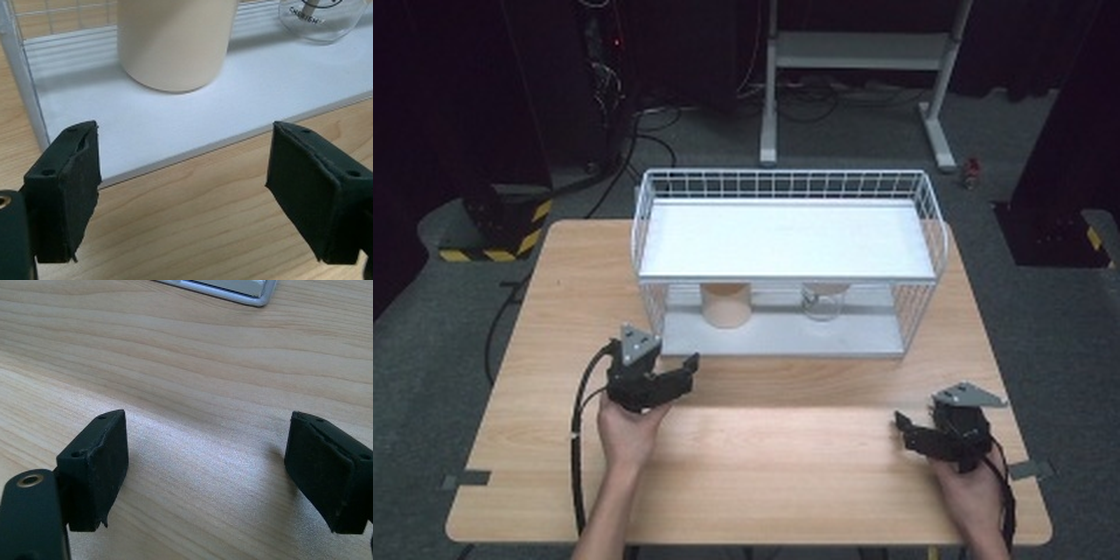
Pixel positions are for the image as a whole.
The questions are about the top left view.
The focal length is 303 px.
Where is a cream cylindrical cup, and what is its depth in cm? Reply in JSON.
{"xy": [176, 21], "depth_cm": 18.5}
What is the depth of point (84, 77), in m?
0.229
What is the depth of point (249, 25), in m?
0.295
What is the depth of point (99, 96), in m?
0.218
